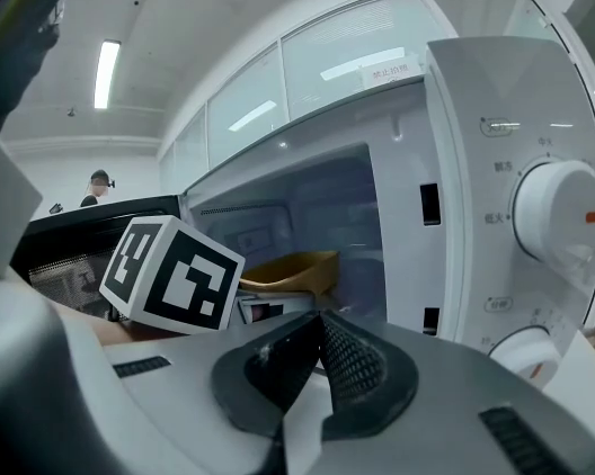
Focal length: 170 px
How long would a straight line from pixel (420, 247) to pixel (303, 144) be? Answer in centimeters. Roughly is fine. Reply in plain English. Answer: My estimate is 10cm.
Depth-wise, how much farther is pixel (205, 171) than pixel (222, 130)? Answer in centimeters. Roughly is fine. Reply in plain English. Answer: 27cm behind.
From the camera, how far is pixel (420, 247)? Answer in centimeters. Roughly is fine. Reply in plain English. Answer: I'd say 9cm.
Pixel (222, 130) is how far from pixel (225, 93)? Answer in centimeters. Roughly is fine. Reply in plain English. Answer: I get 38cm.
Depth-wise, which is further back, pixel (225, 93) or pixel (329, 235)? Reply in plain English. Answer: I'd go with pixel (225, 93).
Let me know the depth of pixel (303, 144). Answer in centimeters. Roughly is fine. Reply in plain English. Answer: I'd estimate 11cm.
